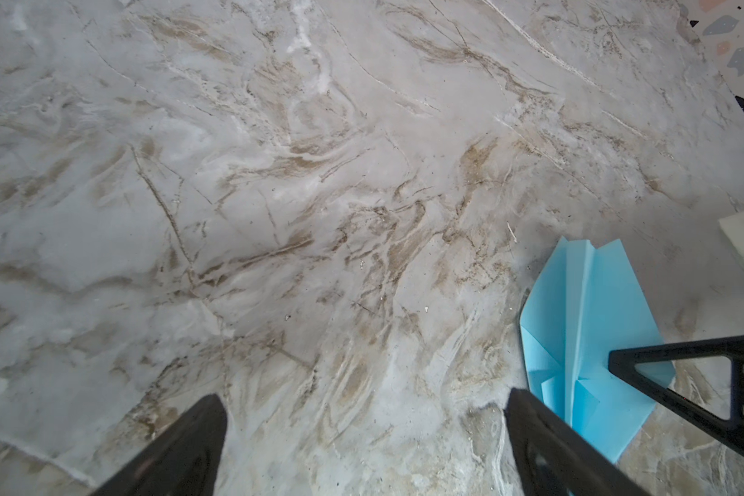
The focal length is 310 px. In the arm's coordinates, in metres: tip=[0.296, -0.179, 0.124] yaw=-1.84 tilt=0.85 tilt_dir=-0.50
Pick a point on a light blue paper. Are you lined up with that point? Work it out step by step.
Light blue paper: pixel (586, 315)
Where the gripper would land if it went straight down: (318, 386)
Error right in the image: about 0.207 m
Error up in the image: about 0.046 m
Image right, in the arm's axes = (cos(yaw), sin(yaw)) = (cos(-1.84), sin(-1.84)) = (-0.266, -0.964)
Image up, in the arm's axes = (-sin(yaw), cos(yaw)) = (0.964, -0.266)
Move = error right * image right + error up * image up = 0.207 * (-0.266, -0.964) + 0.046 * (0.964, -0.266) = (-0.011, -0.212) m
Goal = tip + move = (0.296, -0.179) + (-0.011, -0.212) = (0.285, -0.391) m
Distance to move = sqrt((-0.011)^2 + (-0.212)^2) = 0.212 m
Lined up (within 0.02 m)? 0.212 >= 0.02, so no
